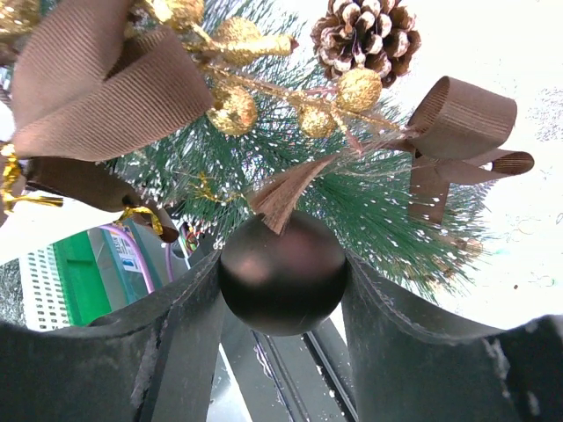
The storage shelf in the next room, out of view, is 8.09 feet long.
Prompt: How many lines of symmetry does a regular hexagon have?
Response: A regular hexagon has six lines of symmetry.

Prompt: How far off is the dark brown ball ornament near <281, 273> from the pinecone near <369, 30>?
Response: 86 millimetres

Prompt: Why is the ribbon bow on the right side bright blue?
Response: It isn't blue; it's brown.

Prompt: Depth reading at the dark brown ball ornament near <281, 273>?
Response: 118 millimetres

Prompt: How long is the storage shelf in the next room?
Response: 8.09 feet

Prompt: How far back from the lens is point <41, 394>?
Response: 42 millimetres

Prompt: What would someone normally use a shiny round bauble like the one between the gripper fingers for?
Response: Holiday decoration

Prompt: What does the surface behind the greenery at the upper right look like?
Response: It is a pale, whitish surface with a speckled look.

